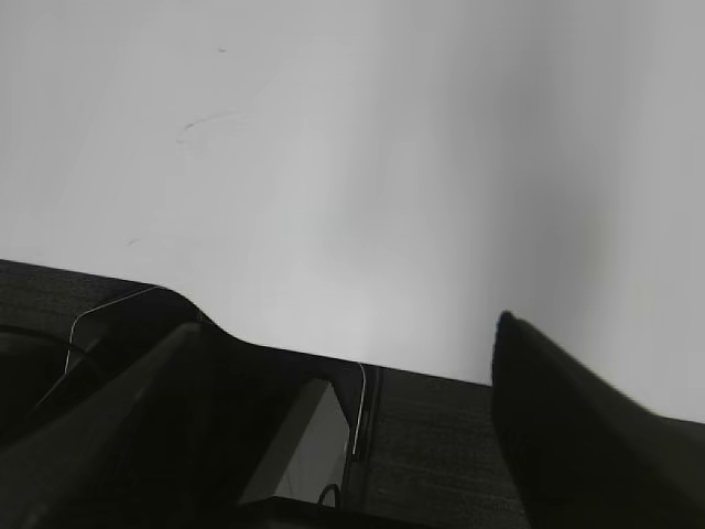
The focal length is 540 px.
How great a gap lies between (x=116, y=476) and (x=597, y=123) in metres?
0.295

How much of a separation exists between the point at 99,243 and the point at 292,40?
164 millimetres

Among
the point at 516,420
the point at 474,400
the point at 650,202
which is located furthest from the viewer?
the point at 474,400

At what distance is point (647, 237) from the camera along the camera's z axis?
0.298 m

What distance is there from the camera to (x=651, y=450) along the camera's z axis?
0.072m

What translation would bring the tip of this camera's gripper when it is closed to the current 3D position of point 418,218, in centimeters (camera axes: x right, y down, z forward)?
(3.7, -4.0, 18.6)

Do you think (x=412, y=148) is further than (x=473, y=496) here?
No

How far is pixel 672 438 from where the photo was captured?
0.248 ft

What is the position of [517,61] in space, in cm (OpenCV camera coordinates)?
(9.0, -10.1, 30.1)

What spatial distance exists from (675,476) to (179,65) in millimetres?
315

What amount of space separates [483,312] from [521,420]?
206 millimetres

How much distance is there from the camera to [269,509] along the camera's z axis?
0.303 metres

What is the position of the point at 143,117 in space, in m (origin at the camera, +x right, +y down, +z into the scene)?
(-0.123, -0.074, 0.317)

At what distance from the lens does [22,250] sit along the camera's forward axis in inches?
12.79

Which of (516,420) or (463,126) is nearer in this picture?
(516,420)

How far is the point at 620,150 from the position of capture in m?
0.298

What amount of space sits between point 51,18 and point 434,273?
0.883 feet

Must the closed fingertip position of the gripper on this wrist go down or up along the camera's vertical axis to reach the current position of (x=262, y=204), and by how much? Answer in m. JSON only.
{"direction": "up", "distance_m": 0.049}

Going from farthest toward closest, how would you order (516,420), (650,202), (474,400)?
1. (474,400)
2. (650,202)
3. (516,420)

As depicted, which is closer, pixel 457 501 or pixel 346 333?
pixel 346 333

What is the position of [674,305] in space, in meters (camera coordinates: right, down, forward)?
(0.175, 0.034, 0.298)

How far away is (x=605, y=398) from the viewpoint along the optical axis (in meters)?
0.087

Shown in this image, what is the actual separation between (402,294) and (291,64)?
146 millimetres

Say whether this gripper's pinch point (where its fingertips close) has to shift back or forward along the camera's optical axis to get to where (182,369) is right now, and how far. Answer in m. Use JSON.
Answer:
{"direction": "back", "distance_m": 0.020}

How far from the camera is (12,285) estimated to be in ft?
3.471

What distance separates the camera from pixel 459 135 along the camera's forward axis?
0.998ft

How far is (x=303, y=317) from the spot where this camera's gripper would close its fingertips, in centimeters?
19.6
